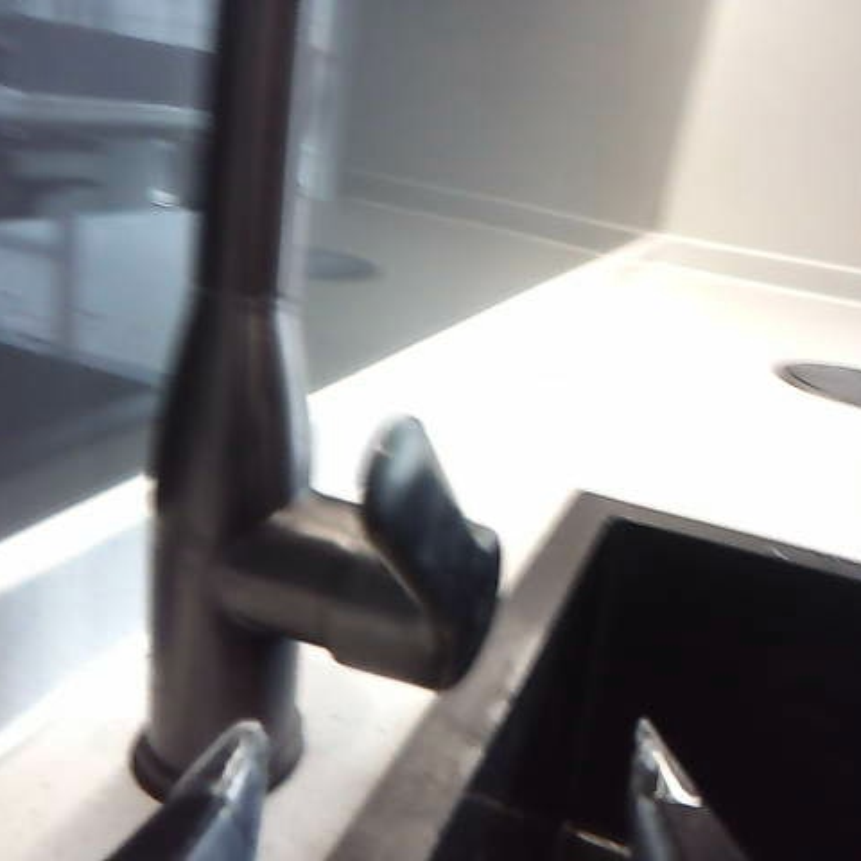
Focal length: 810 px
Imagine the robot picked up the faucet seen at (264,564) and placed it at the black basin seen at (854,709). Would it have moved the object closer to the camera or farther from the camera?

farther

For reaching the black basin seen at (854,709), does the faucet seen at (264,564) go up or down in the picture?

down

The black basin seen at (854,709) stays where it is. Does the faucet seen at (264,564) need to be moved left or right to reach it?

right

